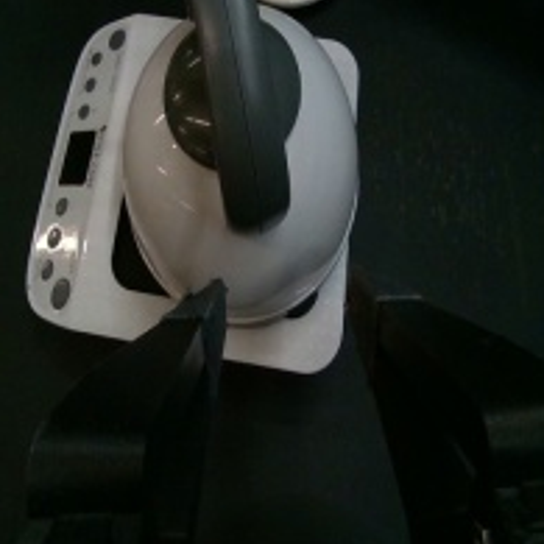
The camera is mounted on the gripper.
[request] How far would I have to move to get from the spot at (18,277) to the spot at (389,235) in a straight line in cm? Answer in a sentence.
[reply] The estimated distance from the spot at (389,235) to the spot at (18,277) is 22.8 cm.
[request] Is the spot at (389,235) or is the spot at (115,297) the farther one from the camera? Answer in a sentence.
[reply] For the spot at (389,235) versus the spot at (115,297), the deeper object is the spot at (389,235).
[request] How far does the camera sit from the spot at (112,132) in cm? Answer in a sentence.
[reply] The camera sees the spot at (112,132) at a depth of 26.0 cm.
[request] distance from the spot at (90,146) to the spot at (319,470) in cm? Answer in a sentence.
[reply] The actual distance between the spot at (90,146) and the spot at (319,470) is close to 19.3 cm.
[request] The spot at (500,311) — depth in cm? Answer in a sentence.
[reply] Looking through the camera, the spot at (500,311) is about 25.9 cm away.
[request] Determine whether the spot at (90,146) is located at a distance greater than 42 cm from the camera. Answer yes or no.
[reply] No
